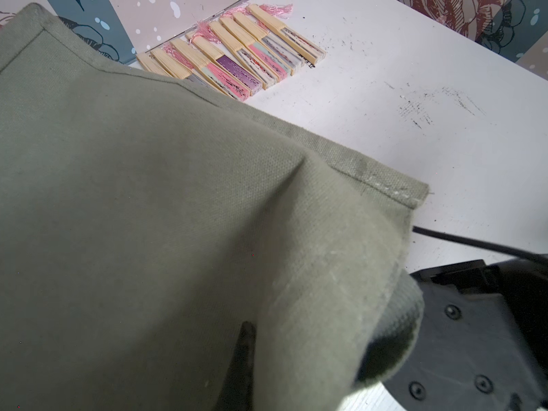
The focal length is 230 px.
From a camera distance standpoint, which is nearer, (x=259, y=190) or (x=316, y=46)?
(x=259, y=190)

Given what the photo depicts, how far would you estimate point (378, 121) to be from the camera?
0.40 m

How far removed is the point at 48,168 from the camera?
132mm

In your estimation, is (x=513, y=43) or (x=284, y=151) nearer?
(x=284, y=151)

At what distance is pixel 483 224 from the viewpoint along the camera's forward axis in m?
0.34

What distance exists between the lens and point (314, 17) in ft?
1.63

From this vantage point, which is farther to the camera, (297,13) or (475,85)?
(297,13)

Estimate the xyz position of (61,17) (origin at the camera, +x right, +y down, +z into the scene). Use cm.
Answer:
(-34.9, -28.9, 34.4)

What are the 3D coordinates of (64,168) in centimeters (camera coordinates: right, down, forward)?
(-13.1, -2.2, 13.2)

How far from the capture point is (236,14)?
476 mm

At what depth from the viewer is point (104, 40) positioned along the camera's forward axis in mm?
400

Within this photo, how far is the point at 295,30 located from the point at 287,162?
0.47m

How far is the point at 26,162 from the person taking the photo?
13.2cm

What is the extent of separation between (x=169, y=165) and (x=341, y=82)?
40.4cm

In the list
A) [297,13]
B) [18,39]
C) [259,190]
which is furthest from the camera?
[297,13]

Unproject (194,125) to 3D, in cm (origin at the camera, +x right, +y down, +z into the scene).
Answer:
(-4.5, -4.2, 12.5)

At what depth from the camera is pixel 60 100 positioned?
0.15 meters

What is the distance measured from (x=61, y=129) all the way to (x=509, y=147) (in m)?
0.57

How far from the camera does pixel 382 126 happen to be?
0.39 metres

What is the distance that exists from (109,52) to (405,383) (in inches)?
23.62

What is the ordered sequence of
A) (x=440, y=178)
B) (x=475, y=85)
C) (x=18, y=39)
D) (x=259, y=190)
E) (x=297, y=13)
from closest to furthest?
(x=259, y=190)
(x=18, y=39)
(x=440, y=178)
(x=475, y=85)
(x=297, y=13)

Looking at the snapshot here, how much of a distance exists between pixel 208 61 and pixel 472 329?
0.48 meters

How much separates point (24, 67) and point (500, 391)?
32.2cm
